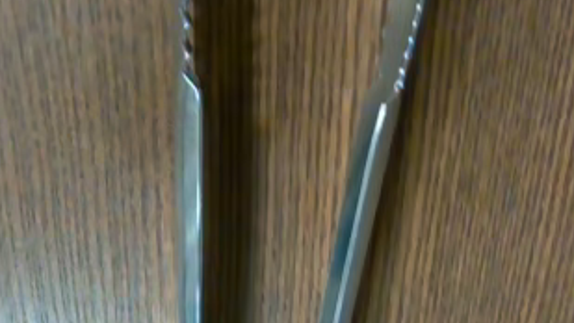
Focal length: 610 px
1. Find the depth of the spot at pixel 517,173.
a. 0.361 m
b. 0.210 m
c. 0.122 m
c. 0.122 m
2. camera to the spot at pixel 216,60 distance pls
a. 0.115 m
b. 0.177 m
a. 0.115 m
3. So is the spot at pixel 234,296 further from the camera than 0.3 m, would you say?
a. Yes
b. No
b. No
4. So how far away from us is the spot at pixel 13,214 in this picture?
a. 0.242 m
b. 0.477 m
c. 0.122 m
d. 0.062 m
c. 0.122 m
